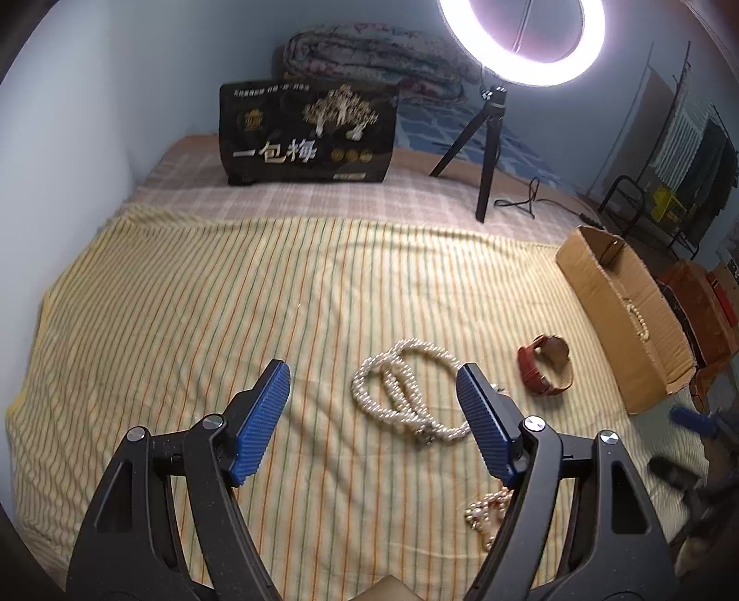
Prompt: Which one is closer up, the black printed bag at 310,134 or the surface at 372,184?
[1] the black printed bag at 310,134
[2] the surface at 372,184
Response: 1

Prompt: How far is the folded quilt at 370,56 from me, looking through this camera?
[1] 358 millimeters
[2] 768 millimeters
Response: 2

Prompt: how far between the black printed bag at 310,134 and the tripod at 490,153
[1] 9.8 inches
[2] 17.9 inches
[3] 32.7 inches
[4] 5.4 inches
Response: 1

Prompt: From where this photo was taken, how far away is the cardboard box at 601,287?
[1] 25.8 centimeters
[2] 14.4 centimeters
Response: 1

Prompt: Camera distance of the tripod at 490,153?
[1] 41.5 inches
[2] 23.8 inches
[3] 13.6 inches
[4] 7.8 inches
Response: 3

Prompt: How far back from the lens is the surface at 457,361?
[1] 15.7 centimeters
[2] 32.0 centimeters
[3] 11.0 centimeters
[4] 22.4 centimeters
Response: 4

